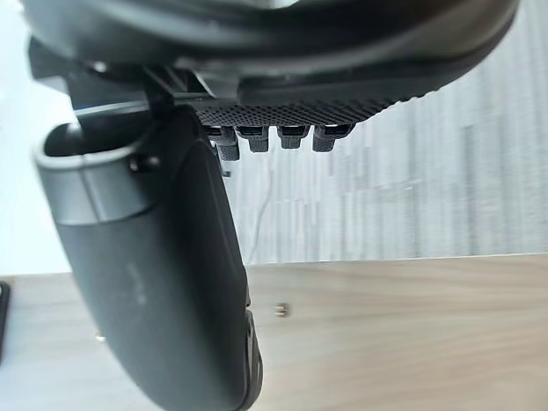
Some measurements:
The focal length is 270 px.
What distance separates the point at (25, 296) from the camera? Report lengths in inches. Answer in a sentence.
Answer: I'd say 4.9 inches.
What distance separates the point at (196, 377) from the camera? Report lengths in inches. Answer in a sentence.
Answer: I'd say 2.6 inches.
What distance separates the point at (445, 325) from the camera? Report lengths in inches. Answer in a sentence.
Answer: I'd say 7.8 inches.
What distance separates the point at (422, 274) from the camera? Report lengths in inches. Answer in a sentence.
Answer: I'd say 8.0 inches.
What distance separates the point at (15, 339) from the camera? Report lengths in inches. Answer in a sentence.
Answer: I'd say 4.7 inches.
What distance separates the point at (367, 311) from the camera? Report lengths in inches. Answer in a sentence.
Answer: I'd say 7.0 inches.
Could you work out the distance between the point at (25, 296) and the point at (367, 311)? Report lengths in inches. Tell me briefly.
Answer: About 7.4 inches apart.
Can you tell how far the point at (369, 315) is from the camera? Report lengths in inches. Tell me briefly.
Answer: 7.0 inches, roughly.
